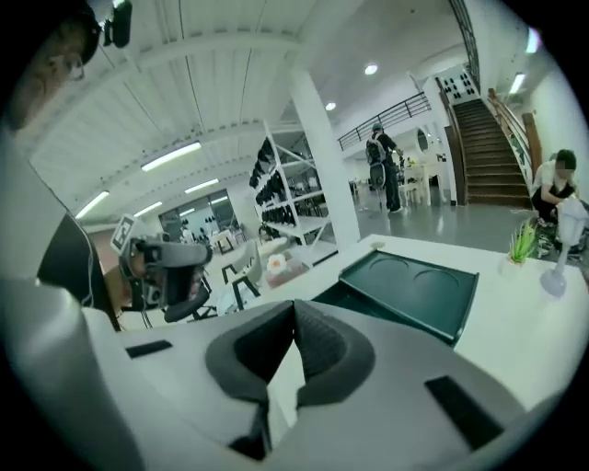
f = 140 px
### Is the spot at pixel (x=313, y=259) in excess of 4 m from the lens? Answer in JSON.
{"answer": false}

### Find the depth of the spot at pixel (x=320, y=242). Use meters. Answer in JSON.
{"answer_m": 2.38}

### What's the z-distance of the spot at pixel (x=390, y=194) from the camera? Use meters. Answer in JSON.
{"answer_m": 2.20}

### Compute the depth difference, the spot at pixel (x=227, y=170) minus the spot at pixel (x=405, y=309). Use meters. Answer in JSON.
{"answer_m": 3.84}

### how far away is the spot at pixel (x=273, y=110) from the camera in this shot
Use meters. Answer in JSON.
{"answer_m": 1.96}

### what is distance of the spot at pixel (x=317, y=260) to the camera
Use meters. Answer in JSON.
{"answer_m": 1.80}

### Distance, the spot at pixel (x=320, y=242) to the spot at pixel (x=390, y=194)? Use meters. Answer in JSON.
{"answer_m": 1.57}

